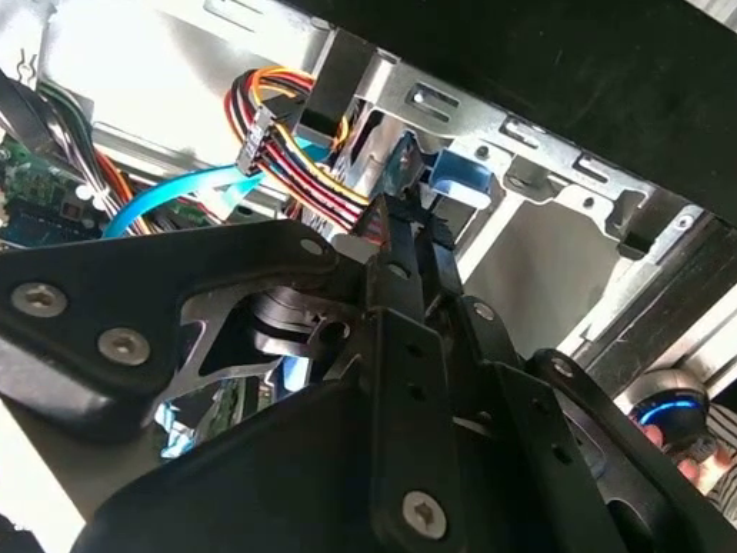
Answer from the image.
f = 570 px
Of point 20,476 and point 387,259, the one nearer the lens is point 20,476.
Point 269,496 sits 66 mm from the camera.
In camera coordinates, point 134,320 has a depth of 76 mm.
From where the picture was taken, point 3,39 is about 213 mm away.
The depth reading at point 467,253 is 172 mm.
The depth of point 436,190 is 153 mm.
